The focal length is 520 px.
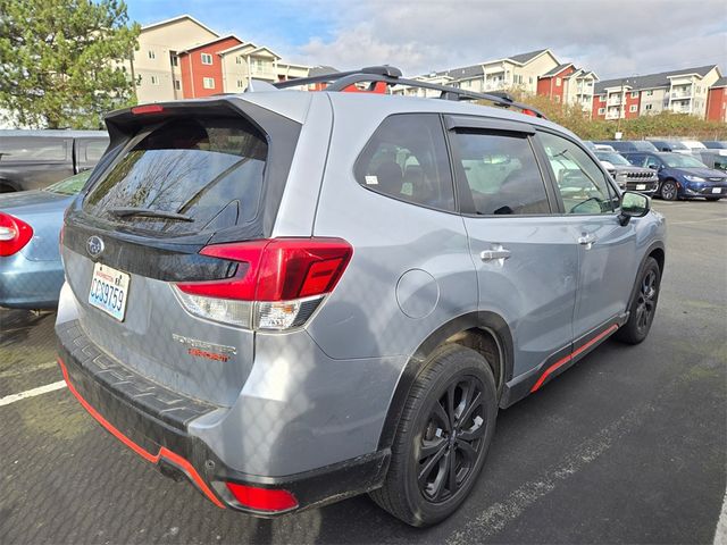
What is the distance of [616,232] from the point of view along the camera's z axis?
11.4ft

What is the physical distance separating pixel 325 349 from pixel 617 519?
1648mm

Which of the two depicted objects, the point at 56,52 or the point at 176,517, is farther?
the point at 56,52

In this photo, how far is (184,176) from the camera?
81.9 inches

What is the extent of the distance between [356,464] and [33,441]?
2.13 meters

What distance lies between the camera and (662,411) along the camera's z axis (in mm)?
3268

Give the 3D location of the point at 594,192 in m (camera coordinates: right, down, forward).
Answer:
(1.54, -0.53, 3.45)

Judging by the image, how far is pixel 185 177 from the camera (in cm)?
207

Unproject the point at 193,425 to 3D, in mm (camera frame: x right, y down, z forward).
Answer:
(-567, 510, 1726)

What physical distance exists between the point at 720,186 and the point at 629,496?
1726 cm

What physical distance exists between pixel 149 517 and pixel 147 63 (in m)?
59.8

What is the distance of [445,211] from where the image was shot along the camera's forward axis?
7.20ft

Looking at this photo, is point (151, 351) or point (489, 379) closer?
point (151, 351)

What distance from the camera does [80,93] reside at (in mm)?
17547

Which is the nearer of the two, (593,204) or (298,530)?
(298,530)

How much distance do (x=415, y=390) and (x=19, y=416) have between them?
8.59 feet

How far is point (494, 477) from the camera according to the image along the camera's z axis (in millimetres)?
2604

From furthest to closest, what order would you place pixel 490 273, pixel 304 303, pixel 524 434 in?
pixel 524 434 > pixel 490 273 > pixel 304 303

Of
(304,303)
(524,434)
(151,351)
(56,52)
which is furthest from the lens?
(56,52)

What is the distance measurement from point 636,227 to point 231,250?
3238 mm

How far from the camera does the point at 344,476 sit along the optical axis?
1831 millimetres

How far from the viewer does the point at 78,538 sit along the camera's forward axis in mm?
2176

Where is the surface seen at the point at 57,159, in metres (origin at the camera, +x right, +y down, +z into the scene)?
(-4.89, -1.80, 8.26)
